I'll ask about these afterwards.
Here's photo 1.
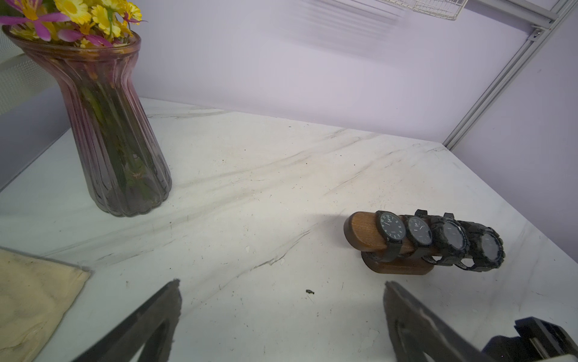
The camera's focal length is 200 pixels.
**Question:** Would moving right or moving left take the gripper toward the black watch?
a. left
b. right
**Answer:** b.

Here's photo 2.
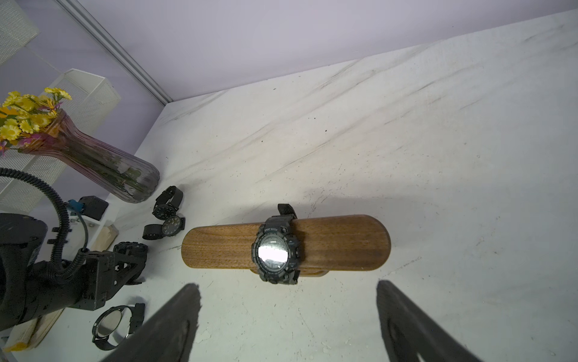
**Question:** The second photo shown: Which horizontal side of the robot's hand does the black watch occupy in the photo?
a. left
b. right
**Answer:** a.

